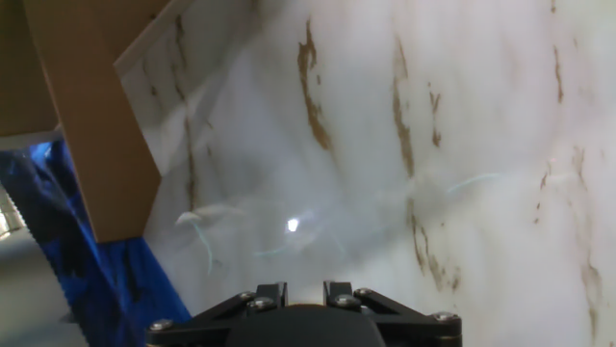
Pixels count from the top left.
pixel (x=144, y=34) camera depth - 0.417 m.
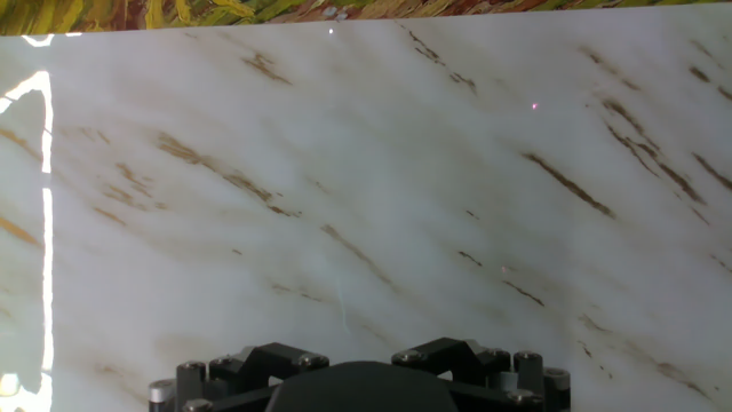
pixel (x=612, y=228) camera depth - 0.430 m.
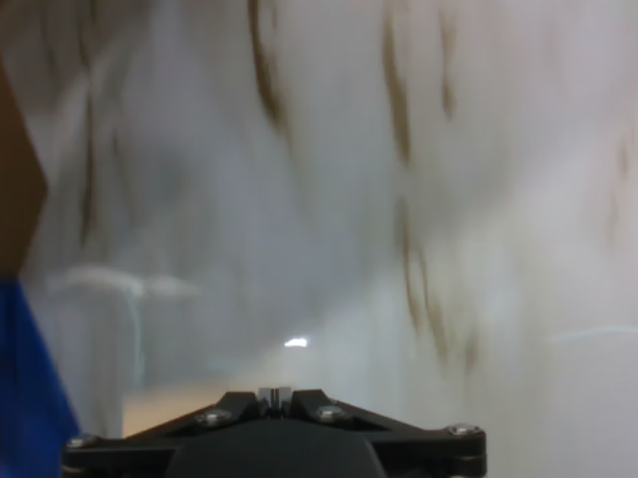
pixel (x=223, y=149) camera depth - 0.333 m.
